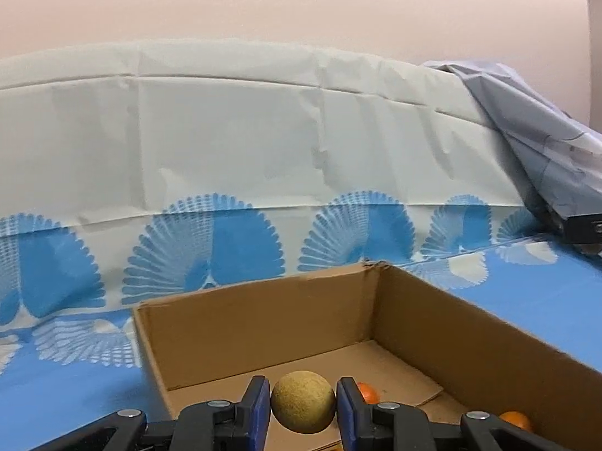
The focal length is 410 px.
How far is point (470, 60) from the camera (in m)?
1.004
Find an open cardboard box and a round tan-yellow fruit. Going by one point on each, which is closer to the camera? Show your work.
Open cardboard box: pixel (509, 349), depth: about 33.4 cm
Round tan-yellow fruit: pixel (303, 409), depth: about 13.4 cm
Compare the depths: 13.4 < 33.4
Closer to the camera: round tan-yellow fruit
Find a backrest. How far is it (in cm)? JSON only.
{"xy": [205, 138], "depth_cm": 60.1}
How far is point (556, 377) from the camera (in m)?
0.292
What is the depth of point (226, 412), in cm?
10.6
